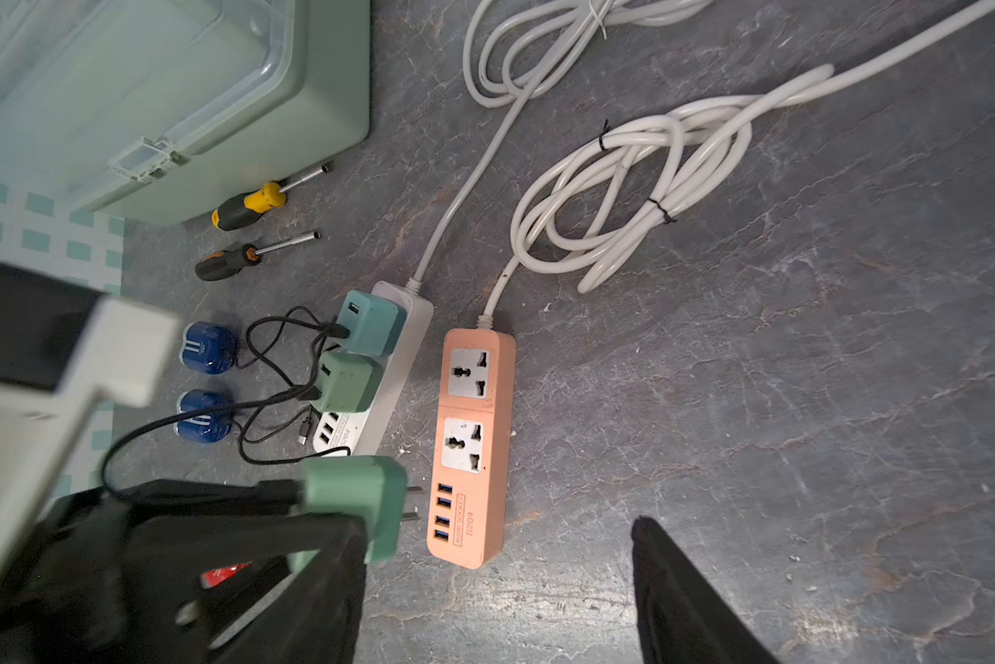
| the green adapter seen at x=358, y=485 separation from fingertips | 107 mm |
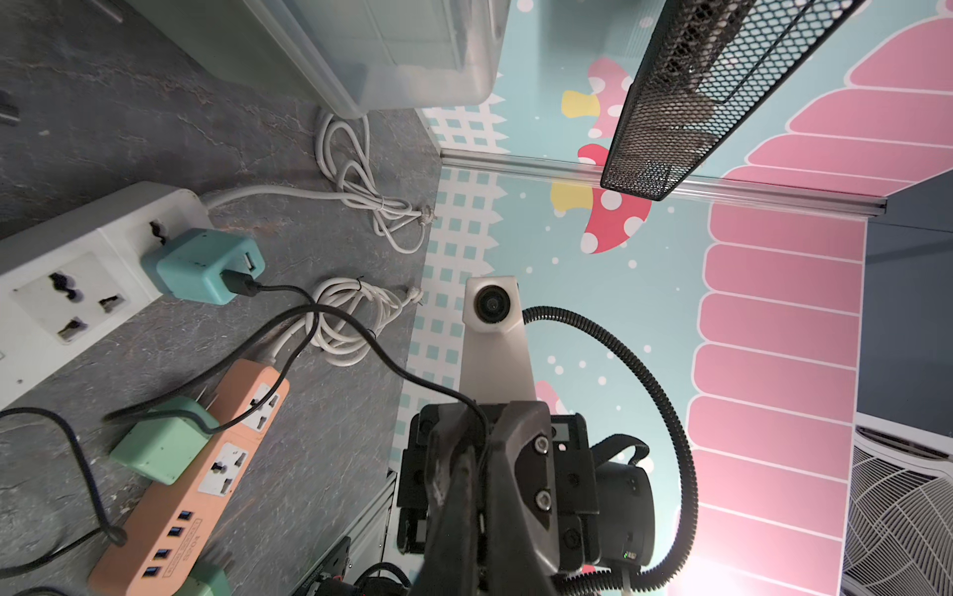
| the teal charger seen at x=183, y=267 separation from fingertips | 204 mm |
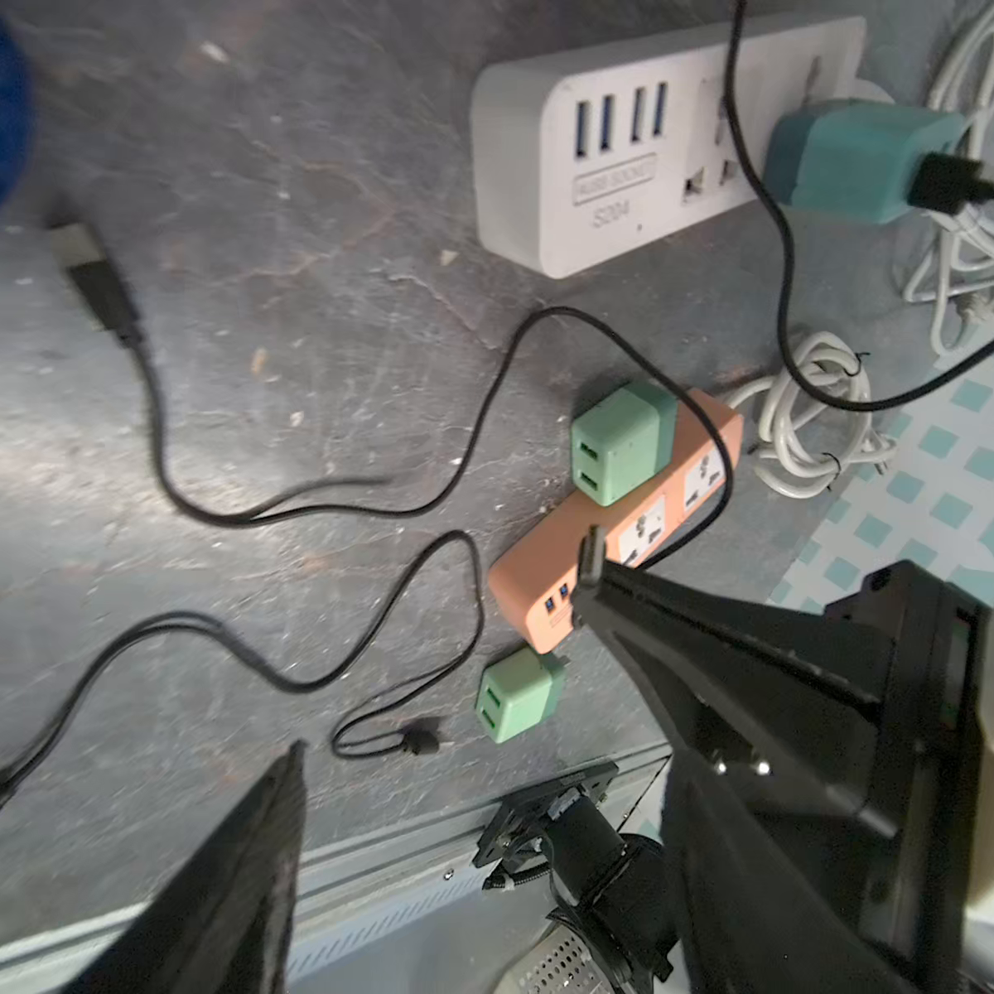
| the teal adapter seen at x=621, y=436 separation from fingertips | 179 mm |
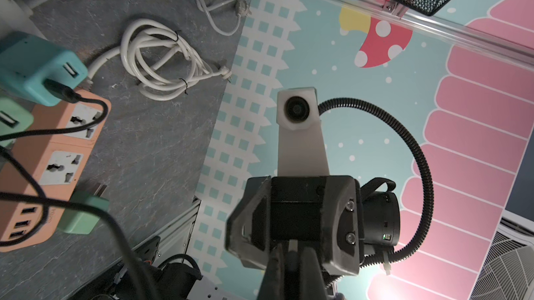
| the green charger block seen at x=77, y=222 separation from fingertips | 327 mm |
